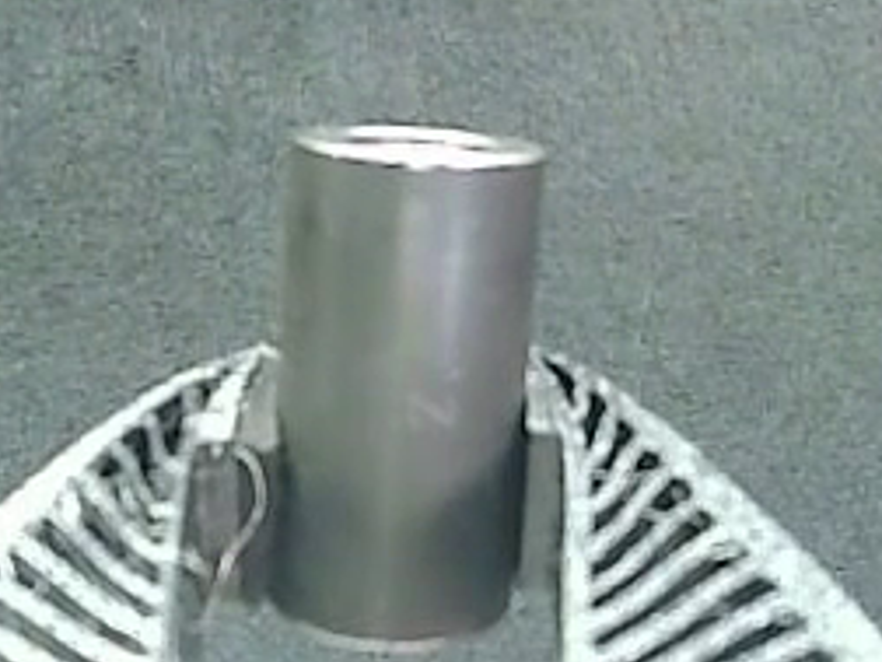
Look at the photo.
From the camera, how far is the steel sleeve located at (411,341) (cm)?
11.5

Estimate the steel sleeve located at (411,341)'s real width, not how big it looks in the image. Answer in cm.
1.8

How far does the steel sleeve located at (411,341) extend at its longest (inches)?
1.5

